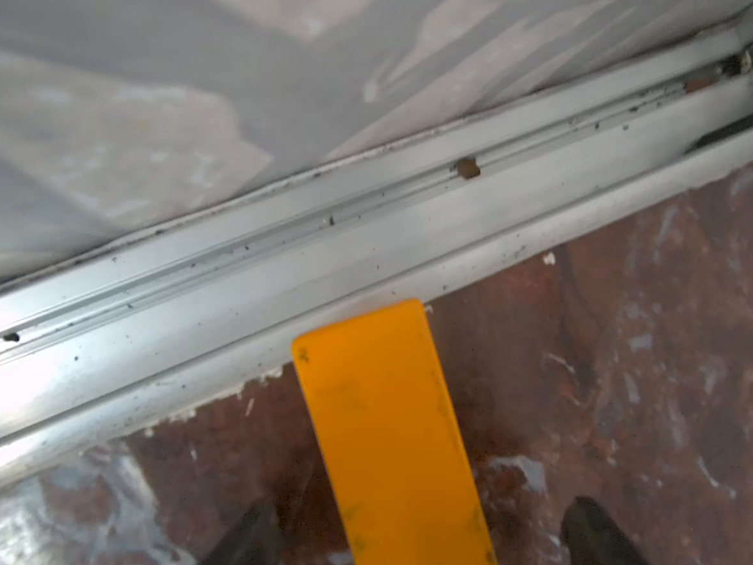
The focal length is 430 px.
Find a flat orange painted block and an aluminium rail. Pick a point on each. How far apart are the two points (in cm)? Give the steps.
Flat orange painted block: pixel (376, 386), depth ≈ 9.0 cm
Aluminium rail: pixel (208, 287), depth ≈ 13.9 cm
Offset in the image plane ≈ 6.2 cm
Depth offset = 13.9 - 9.0 = 4.9 cm
Distance = √(offset in the image plane² + depth offset²) = √(6.2² + 4.9²) = 7.9 cm
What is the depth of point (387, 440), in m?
0.09
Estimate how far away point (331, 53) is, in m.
0.09
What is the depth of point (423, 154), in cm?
15.2
